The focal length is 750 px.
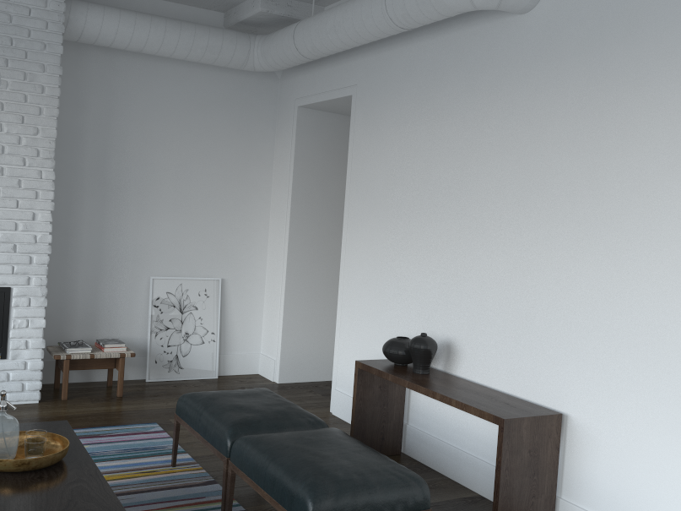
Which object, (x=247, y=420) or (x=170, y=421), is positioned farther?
(x=170, y=421)

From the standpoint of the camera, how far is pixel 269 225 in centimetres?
691

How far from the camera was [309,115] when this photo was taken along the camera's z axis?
21.6ft

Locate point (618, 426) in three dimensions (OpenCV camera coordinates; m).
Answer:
(1.28, 0.79, 3.48)

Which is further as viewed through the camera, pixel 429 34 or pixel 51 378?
pixel 51 378

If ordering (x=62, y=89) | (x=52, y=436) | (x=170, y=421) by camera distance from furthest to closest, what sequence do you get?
(x=62, y=89) → (x=170, y=421) → (x=52, y=436)

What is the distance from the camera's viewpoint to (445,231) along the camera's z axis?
463 cm

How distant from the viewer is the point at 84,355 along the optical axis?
5.65 m

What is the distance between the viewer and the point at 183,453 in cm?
456

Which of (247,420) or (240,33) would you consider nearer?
(247,420)

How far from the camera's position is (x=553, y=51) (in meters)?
3.89

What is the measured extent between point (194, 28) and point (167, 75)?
0.57 meters

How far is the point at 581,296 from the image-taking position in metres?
3.68

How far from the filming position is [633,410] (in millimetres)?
3409

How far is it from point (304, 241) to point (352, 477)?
3.75 meters

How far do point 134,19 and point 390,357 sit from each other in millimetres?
3270

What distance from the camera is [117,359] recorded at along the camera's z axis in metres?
5.89

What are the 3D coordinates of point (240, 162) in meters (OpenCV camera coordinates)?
(-0.91, -0.84, 6.72)

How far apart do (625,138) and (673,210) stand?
1.43ft

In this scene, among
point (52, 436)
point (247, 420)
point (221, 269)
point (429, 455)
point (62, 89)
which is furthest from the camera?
point (221, 269)

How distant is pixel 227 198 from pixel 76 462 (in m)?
3.79

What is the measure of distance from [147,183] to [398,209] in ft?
7.86

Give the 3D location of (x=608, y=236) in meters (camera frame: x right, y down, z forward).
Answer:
(1.27, -0.09, 3.56)
